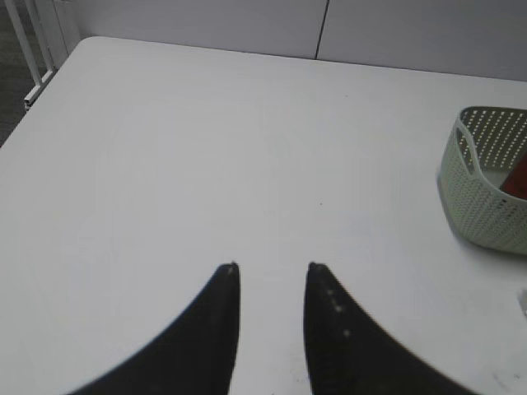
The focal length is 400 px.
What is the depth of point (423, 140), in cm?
52.5
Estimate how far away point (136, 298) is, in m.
0.355
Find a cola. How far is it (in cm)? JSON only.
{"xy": [519, 177], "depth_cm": 40.2}
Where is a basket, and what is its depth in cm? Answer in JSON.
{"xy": [482, 206], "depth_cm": 36.7}
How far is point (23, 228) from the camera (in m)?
0.402
